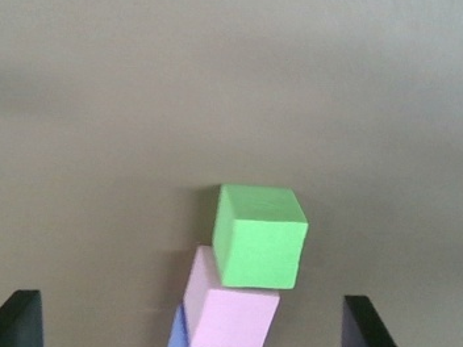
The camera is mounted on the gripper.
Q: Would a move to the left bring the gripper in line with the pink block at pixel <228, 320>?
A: no
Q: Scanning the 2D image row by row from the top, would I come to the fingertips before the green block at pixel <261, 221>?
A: No.
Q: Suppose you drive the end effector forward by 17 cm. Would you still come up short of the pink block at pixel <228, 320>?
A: yes
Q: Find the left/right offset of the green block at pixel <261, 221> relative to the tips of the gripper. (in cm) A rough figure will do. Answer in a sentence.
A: Relative to the jaws, the side-to-side position of the green block at pixel <261, 221> is 4 cm right.
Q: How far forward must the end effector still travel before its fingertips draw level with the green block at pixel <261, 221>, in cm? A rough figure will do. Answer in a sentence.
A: The axial distance from the jaws to the green block at pixel <261, 221> is 20 cm.
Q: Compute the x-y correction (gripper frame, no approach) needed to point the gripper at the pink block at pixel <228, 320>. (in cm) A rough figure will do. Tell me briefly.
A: It's 1 cm right and 11 cm down.
